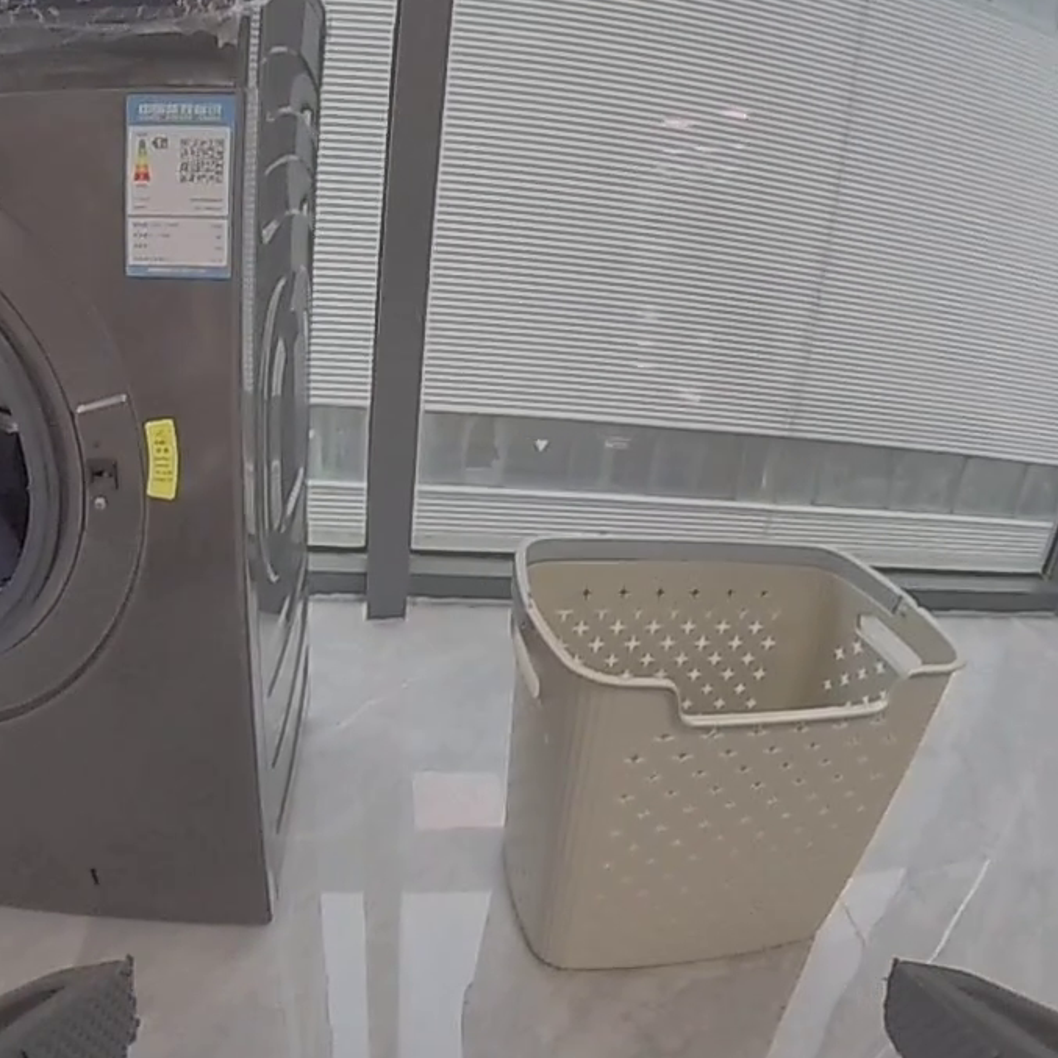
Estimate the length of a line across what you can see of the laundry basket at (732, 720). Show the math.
Real size ≈ 42.0 cm
Edges: (723, 958), (739, 543)
Apparent size = sqrt((739 - 723)^2 + (958 - 543)^2) = 415 px
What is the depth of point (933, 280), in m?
1.303
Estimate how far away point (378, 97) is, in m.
1.092
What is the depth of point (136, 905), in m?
0.699
